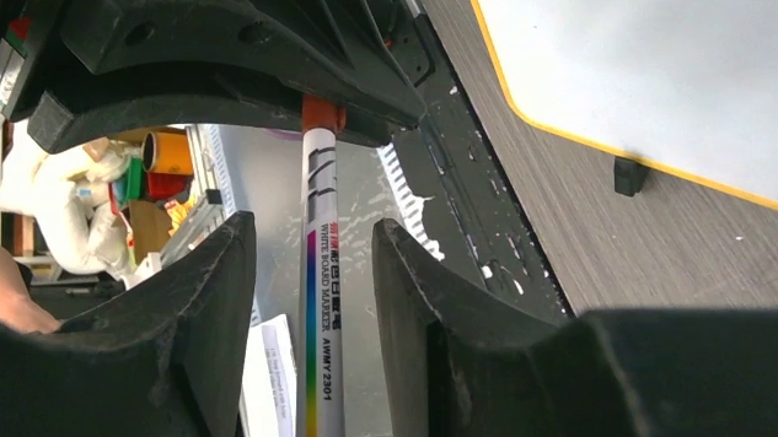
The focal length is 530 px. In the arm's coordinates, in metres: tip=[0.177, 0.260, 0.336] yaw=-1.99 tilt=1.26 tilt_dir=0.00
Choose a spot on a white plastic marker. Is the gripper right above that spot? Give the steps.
White plastic marker: pixel (321, 393)
Going straight down, the gripper lands at: (313, 224)
Offset right in the image ≈ 0.026 m
Offset up in the image ≈ -0.037 m
Image right, in the arm's axes = (cos(yaw), sin(yaw)) = (cos(-1.99), sin(-1.99)) = (-0.407, -0.913)
Image up, in the arm's axes = (-sin(yaw), cos(yaw)) = (0.913, -0.407)
Move = offset right × image right + offset up × image up = 0.026 × (-0.407, -0.913) + (-0.037) × (0.913, -0.407) = (-0.044, -0.009) m
Goal = tip + move = (0.177, 0.260) + (-0.044, -0.009) = (0.133, 0.251) m
Distance to move = √((-0.044)² + (-0.009)²) = 0.045 m
Lined up (within 0.02 m)? 0.045 ≥ 0.02, so no
